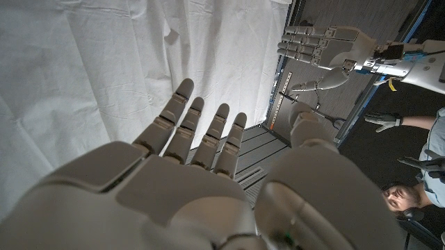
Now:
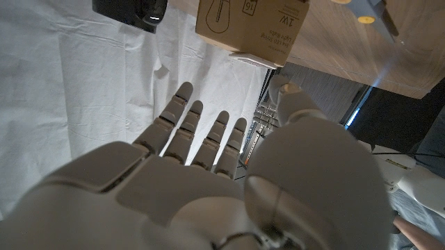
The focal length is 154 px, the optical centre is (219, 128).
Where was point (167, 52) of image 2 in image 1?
[173, 12]
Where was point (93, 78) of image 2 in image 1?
[108, 55]
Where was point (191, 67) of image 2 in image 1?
[201, 25]
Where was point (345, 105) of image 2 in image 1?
[389, 38]
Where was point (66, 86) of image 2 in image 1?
[87, 69]
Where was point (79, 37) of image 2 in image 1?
[85, 12]
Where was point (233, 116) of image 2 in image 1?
[253, 75]
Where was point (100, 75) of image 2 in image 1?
[114, 51]
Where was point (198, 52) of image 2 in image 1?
[206, 6]
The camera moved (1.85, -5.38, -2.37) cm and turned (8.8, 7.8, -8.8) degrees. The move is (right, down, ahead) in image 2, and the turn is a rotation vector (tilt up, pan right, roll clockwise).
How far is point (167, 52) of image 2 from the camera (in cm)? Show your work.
In image 1: (173, 12)
Lens distortion: small, but non-square pixels can throw off triangulation
Depth by eye ~ 68.3 cm
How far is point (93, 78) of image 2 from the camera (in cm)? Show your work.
In image 1: (108, 55)
Lens distortion: small, but non-square pixels can throw off triangulation
Depth by eye ~ 56.3 cm
